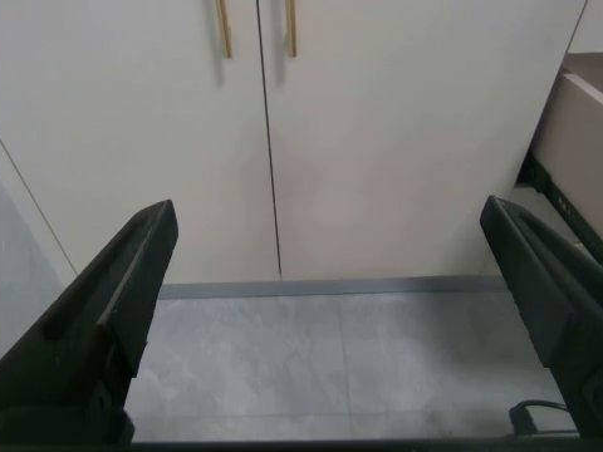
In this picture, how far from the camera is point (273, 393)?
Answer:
799 millimetres
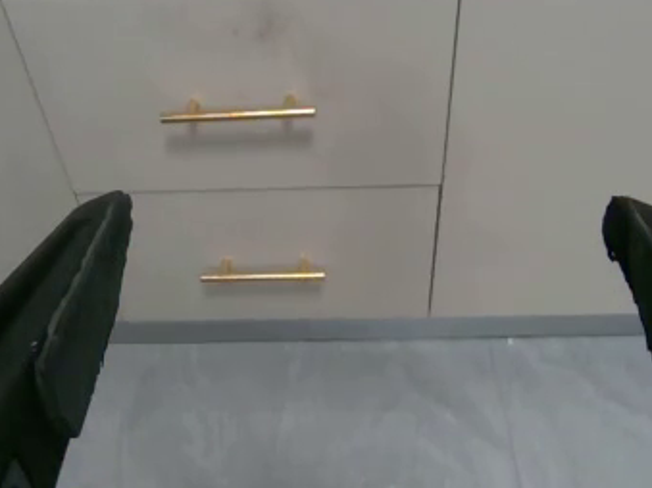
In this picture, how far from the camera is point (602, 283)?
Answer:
873 millimetres
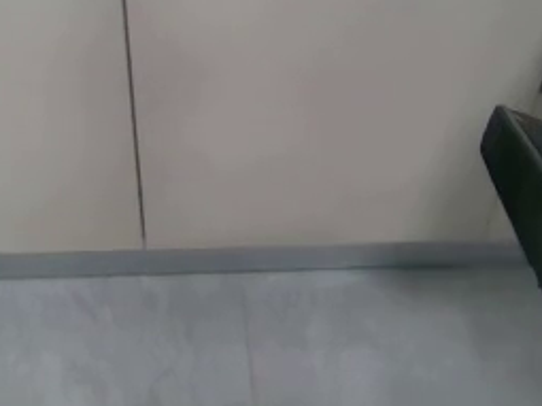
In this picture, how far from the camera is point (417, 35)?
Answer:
679 millimetres
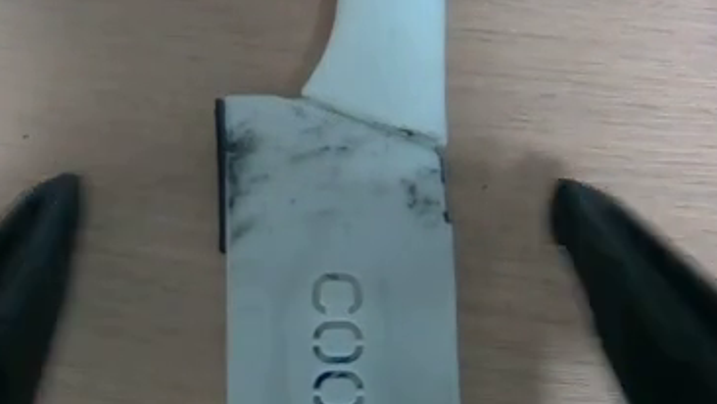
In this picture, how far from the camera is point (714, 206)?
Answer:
148 millimetres
